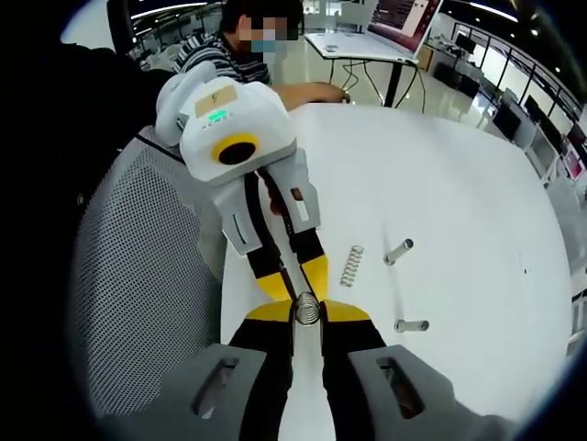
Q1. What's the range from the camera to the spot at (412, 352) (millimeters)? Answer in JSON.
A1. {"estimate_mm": 167}

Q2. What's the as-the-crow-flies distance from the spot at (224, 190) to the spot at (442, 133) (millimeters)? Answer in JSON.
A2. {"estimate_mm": 542}

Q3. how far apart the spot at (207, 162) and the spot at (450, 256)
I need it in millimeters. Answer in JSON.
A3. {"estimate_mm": 323}

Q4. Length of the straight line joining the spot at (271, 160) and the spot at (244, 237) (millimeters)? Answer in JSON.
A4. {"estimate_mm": 63}

